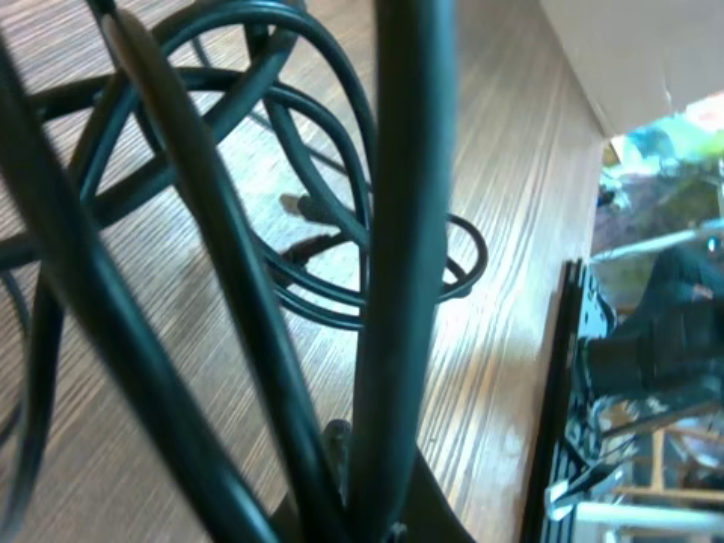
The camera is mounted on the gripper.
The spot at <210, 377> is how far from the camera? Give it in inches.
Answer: Close to 9.7 inches.
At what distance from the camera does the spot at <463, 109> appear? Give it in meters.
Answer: That's 0.498 meters.
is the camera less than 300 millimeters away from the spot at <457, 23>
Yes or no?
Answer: No.
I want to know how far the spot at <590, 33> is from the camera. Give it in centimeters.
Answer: The camera is 76.0 centimeters from the spot at <590, 33>.
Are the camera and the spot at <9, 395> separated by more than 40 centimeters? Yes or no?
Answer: No.
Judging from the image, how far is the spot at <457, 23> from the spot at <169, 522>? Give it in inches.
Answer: They're about 20.8 inches apart.
